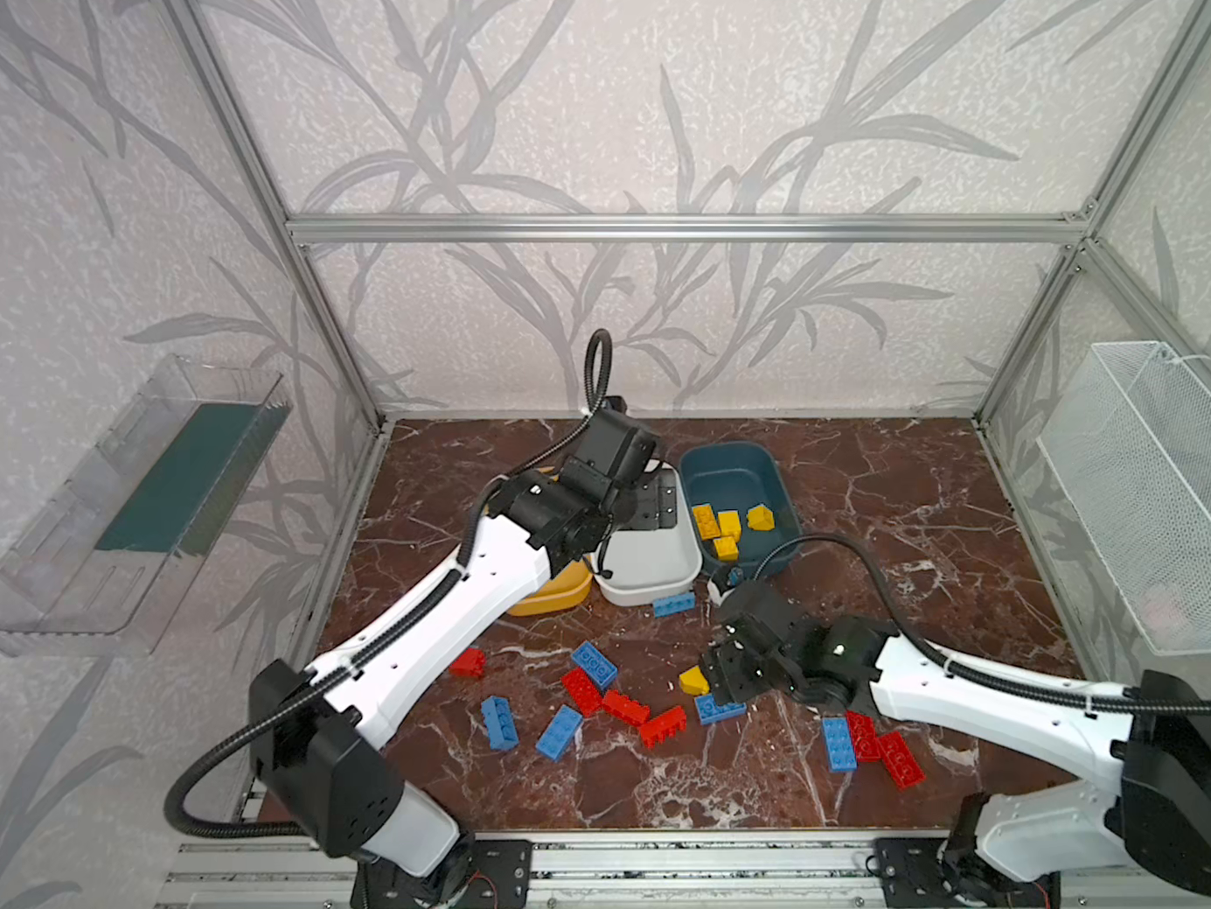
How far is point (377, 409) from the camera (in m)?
1.24
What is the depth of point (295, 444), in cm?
102.8
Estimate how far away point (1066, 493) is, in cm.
86.8
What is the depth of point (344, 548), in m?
1.07
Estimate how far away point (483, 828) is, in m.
0.79
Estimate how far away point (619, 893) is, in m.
0.74
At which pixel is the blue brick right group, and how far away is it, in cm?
(838, 740), 83.9 cm
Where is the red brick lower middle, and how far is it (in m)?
(662, 729), 0.839 m
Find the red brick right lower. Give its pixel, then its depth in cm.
(903, 767), 81.3 cm
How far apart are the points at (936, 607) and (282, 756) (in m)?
0.87
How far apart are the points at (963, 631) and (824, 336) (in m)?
0.54
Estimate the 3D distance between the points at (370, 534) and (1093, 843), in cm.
100.3
